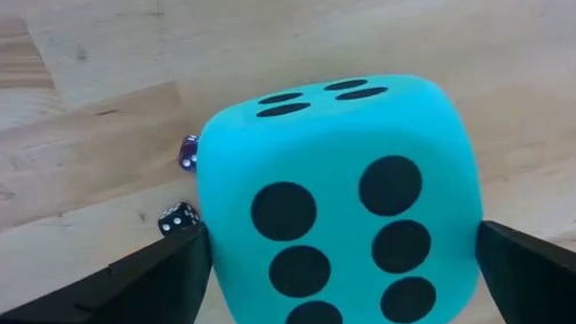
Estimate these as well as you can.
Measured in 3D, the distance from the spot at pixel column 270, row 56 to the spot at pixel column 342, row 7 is 4 centimeters.
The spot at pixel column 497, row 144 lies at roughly 18 centimeters from the camera.
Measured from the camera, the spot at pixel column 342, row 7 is 16 centimeters away.
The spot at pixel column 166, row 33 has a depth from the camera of 16 centimeters.
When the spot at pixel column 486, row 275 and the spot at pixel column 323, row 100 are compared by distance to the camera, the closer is the spot at pixel column 486, row 275.
